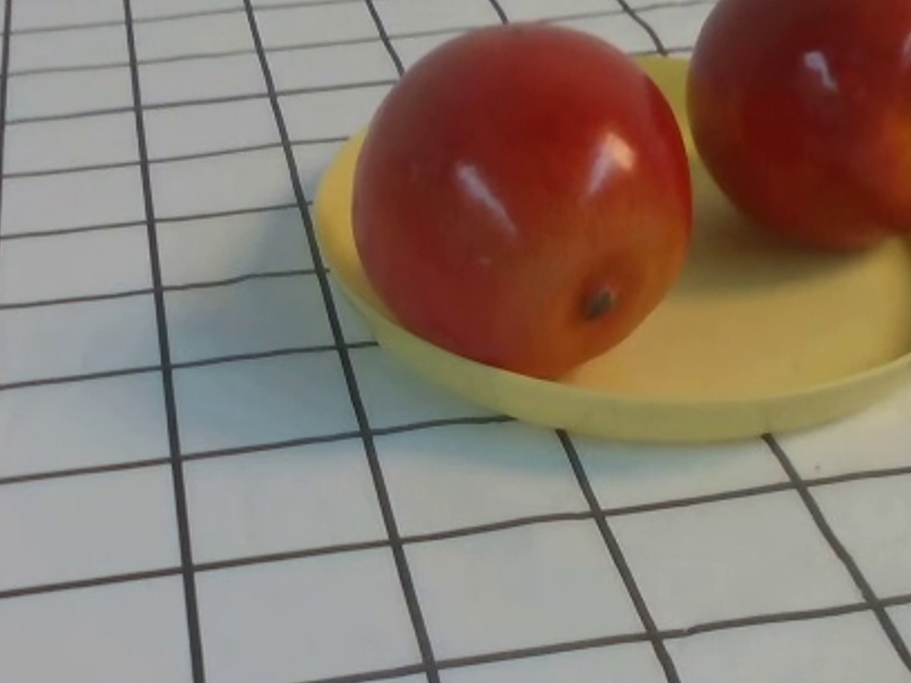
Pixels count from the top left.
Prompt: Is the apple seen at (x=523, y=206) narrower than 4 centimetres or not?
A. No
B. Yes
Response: A

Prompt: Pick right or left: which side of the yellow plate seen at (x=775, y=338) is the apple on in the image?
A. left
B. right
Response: A

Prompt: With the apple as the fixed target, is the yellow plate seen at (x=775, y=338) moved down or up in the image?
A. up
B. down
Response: A

